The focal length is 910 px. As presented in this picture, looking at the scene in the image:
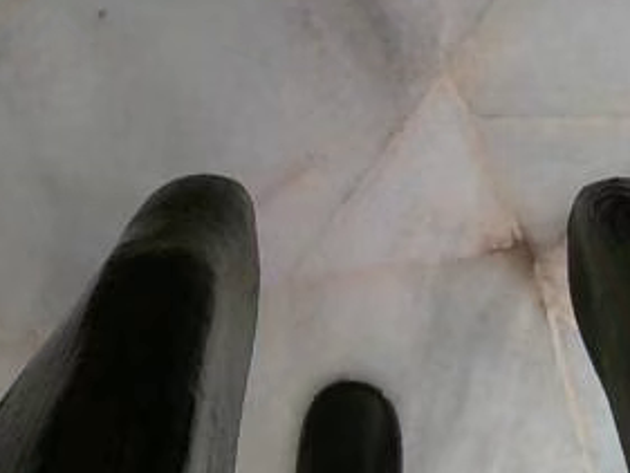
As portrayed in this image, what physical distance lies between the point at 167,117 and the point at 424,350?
262mm

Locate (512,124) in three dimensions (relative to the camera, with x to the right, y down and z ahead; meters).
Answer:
(0.146, -0.084, 0.674)

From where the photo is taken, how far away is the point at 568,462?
645 millimetres

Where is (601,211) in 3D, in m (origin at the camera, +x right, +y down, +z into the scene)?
(0.030, -0.003, 0.096)

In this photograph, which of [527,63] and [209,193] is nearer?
[209,193]

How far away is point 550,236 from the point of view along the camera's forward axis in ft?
2.18

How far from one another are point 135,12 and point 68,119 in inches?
4.00

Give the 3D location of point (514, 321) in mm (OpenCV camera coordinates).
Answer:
(141, 59, 658)

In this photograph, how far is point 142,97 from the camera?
0.70 metres

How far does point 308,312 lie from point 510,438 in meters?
0.17

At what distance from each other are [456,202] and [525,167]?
0.06 meters

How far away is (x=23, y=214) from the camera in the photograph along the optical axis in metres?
0.69

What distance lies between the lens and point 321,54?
2.267ft

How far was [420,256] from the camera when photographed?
669 mm

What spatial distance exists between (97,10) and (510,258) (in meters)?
0.38

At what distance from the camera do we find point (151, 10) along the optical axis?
2.314ft

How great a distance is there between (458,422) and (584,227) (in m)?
0.57

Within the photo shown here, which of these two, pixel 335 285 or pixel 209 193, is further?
pixel 335 285

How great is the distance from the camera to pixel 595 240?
0.10 metres

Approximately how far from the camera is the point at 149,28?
0.70m
